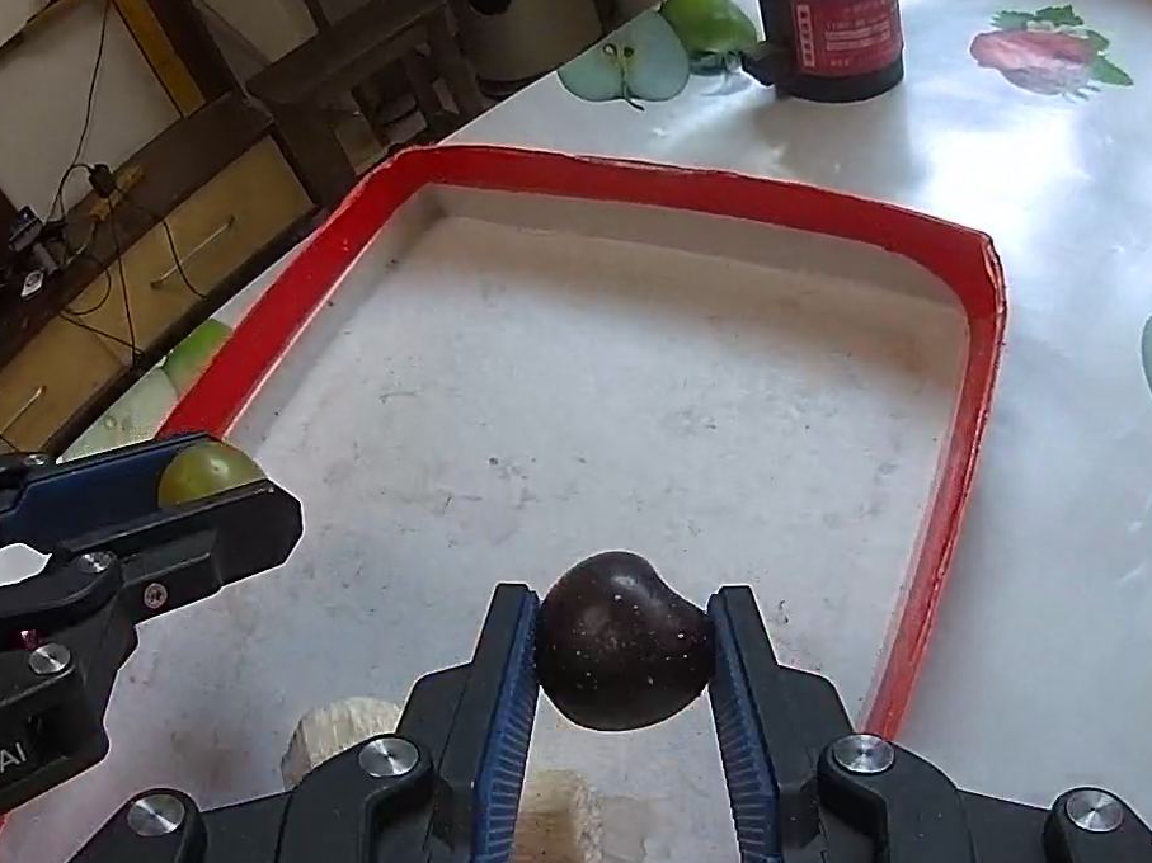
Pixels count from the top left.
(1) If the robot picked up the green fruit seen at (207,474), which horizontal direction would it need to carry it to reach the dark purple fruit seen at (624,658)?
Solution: right
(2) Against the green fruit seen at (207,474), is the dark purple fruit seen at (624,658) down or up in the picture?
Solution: down
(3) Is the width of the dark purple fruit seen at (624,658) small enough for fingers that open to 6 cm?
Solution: yes
